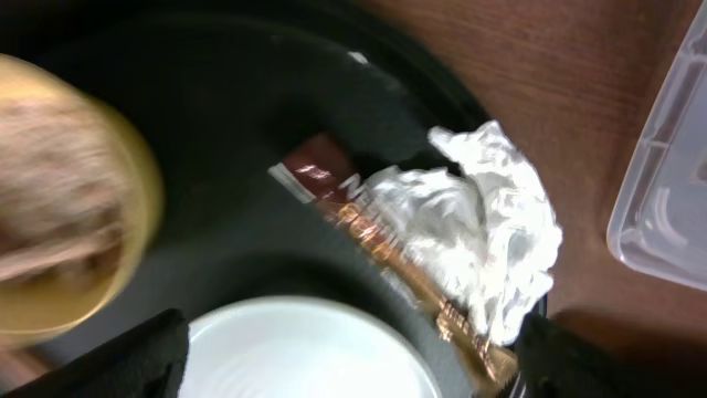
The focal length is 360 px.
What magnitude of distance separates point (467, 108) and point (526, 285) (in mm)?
93

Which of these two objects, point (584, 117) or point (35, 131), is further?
point (584, 117)

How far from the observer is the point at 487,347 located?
0.563ft

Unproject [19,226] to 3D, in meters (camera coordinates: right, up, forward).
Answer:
(-0.163, -0.014, 0.174)

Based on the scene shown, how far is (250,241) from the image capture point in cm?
20.3

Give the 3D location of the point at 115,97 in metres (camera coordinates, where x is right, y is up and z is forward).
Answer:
(-0.122, 0.052, 0.185)

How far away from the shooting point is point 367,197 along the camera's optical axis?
0.176 metres

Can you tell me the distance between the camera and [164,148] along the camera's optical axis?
0.191 meters

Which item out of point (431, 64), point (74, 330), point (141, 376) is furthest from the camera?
point (74, 330)

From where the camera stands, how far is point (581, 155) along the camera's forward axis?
0.206 meters

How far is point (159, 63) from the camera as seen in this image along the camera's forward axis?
0.598ft

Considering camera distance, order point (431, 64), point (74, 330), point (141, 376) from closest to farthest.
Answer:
point (141, 376)
point (431, 64)
point (74, 330)

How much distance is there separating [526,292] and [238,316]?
0.490 ft

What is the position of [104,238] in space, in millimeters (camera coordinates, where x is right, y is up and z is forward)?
(-117, -19, 169)

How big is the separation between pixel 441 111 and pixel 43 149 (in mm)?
201

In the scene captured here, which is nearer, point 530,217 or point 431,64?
point 530,217

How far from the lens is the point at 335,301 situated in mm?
212

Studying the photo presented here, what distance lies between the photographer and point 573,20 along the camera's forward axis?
0.192 m

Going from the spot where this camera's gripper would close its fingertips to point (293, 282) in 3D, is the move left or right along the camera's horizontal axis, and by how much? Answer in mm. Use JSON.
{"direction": "left", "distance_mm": 33}

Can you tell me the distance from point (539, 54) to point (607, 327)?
176mm

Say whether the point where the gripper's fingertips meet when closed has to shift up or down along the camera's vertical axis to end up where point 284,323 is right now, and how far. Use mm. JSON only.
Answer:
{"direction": "down", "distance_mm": 38}

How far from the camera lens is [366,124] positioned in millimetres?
192

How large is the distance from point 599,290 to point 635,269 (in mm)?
25

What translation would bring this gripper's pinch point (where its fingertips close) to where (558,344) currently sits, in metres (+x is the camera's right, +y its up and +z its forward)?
(0.045, 0.003, -0.019)

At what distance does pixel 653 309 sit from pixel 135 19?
345 mm

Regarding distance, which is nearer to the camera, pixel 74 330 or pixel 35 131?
pixel 35 131

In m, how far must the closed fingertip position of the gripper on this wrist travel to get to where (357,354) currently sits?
0.133
